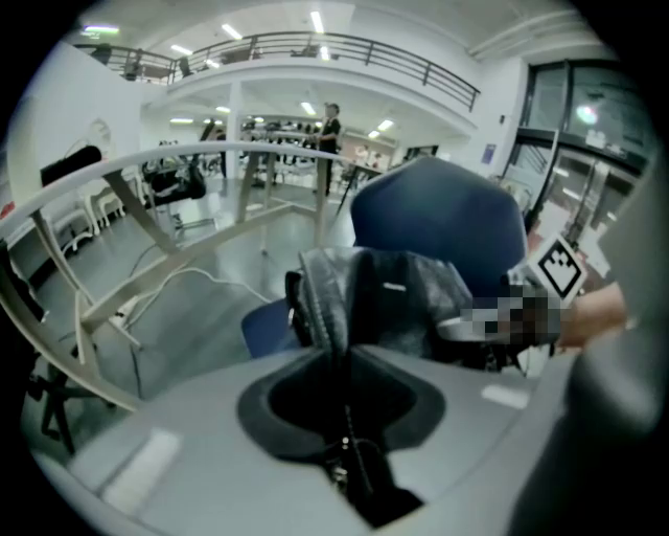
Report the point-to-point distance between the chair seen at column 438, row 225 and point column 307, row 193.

10.5 feet

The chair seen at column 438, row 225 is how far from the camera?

1.0 feet

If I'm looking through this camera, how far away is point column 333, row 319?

0.3 feet

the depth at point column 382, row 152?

15.2 feet

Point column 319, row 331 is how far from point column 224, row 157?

14.7 feet

